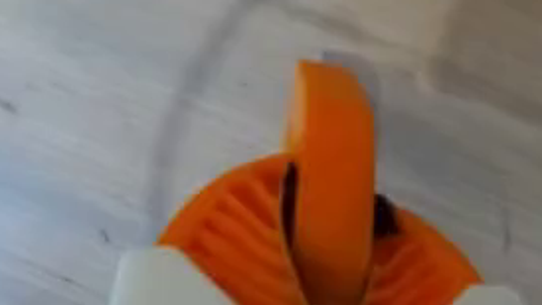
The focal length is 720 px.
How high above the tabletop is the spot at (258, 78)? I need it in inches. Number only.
0.0
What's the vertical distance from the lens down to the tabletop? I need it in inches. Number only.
10.4
